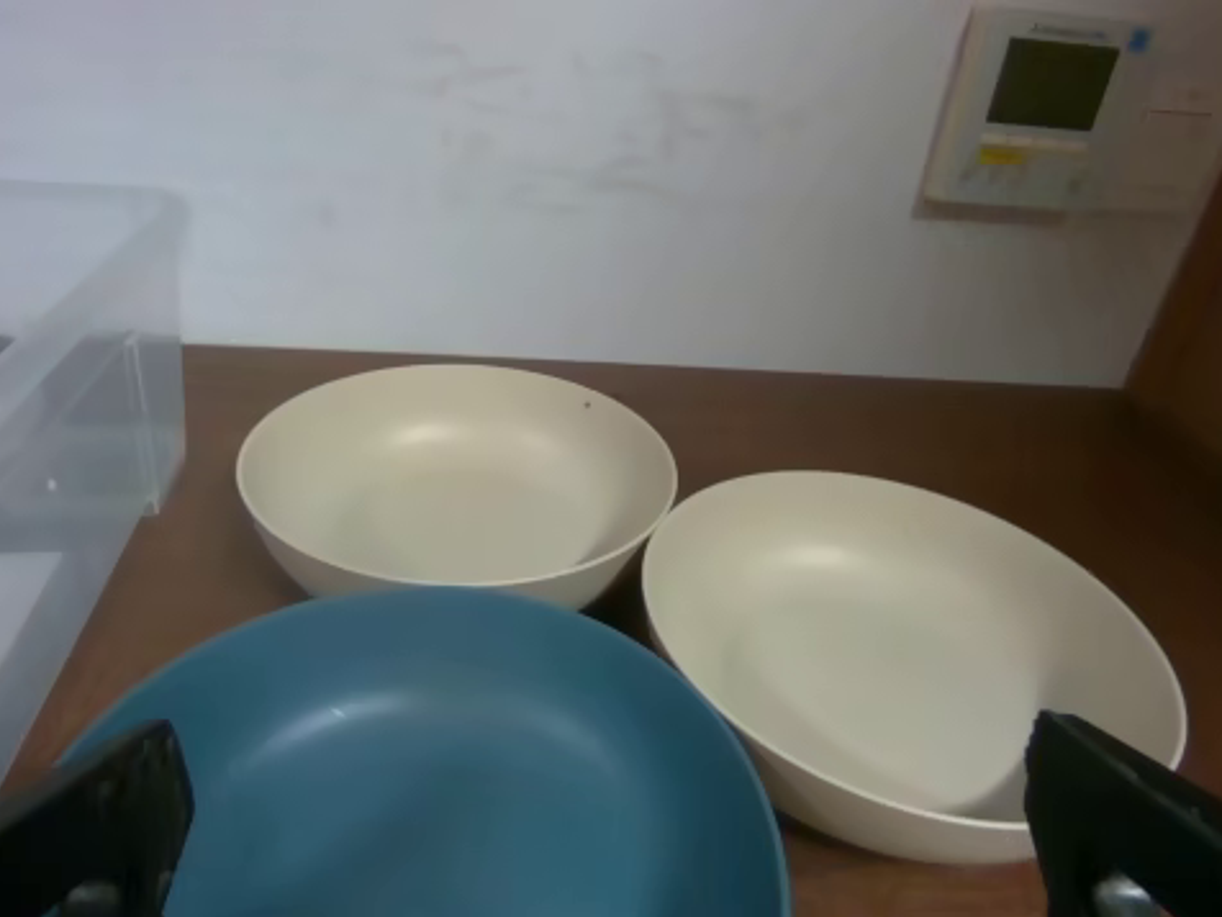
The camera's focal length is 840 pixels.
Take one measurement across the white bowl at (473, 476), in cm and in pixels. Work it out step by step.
Actual size ≈ 19.8 cm
Edge pixels: (237, 472), (672, 494)
Apparent size = √((672 − 237)² + (494 − 472)²) = 436 px
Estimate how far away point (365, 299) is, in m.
0.591
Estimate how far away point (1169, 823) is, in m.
0.071
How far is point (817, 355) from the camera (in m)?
0.651
